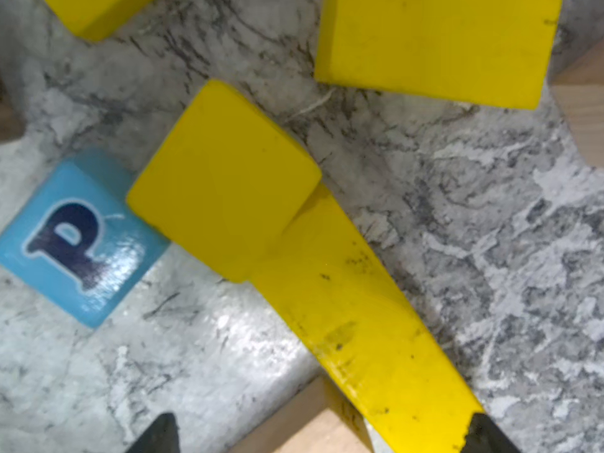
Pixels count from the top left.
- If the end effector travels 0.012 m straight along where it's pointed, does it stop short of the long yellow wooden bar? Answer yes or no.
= yes
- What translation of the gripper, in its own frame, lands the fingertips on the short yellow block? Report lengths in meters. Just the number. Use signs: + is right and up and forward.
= [-0.019, 0.054, 0.013]
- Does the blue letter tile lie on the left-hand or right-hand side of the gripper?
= left
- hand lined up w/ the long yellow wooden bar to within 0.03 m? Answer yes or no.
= yes
